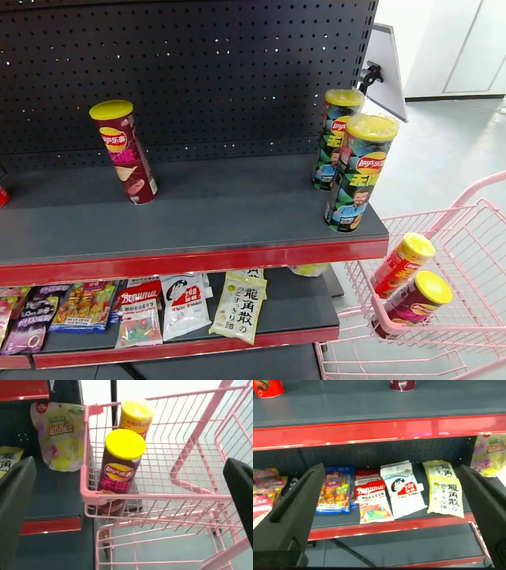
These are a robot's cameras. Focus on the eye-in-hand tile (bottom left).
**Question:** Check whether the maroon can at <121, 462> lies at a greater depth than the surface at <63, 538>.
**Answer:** no

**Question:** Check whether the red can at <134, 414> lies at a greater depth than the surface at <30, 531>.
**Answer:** no

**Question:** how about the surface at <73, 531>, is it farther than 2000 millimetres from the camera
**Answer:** no

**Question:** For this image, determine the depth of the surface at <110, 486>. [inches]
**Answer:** 18.0 inches

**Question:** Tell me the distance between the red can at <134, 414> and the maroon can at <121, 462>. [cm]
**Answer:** 12.3 centimetres

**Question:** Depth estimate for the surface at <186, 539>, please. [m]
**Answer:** 1.197 metres

